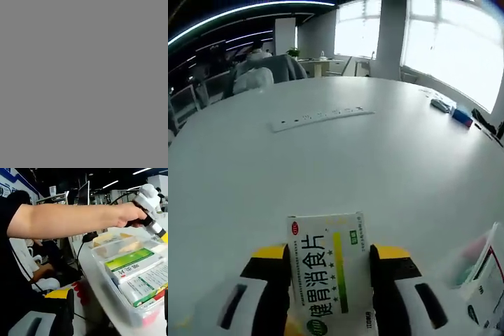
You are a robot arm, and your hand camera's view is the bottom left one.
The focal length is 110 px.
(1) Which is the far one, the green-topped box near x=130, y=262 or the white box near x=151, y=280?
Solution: green-topped box
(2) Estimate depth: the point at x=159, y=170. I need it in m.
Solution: 3.051
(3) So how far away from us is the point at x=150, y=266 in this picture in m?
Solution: 0.189
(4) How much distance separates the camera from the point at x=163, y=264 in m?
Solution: 0.181
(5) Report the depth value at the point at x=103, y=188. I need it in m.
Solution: 4.629
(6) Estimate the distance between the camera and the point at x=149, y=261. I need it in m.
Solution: 0.200
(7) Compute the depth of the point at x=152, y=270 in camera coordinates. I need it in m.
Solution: 0.181
